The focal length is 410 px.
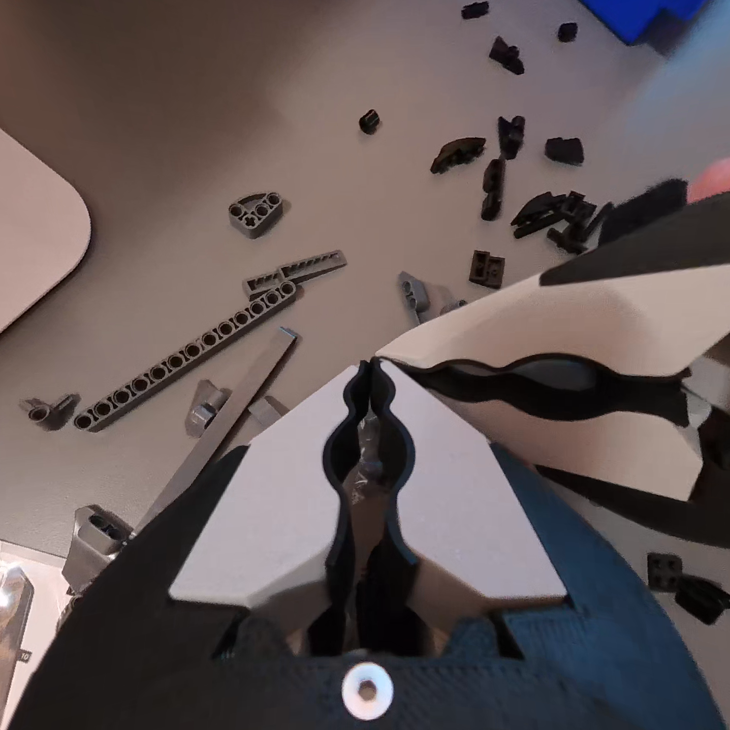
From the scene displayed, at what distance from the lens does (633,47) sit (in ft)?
0.911

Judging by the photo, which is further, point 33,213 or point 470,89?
point 470,89

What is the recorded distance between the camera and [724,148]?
0.883 feet

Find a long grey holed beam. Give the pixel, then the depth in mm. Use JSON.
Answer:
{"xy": [183, 363], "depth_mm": 169}

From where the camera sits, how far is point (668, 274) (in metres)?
0.093

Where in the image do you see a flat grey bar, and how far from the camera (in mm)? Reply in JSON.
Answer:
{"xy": [247, 395], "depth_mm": 170}

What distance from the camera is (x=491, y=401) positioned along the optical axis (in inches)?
4.91

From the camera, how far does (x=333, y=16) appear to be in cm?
24.2

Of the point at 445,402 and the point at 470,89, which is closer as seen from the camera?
the point at 445,402

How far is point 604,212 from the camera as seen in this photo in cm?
23.4

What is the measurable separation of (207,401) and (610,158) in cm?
26.0

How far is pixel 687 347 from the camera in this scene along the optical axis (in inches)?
3.78

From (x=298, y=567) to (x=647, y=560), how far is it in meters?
0.199

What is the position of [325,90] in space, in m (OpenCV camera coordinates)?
(-0.020, -0.139, 0.228)

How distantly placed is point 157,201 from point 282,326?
0.082 metres

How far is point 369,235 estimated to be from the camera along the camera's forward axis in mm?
209

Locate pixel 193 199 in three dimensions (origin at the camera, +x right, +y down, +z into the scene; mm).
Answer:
(-79, -74, 198)

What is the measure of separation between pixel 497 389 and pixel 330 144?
0.524 ft

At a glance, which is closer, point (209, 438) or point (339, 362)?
point (209, 438)
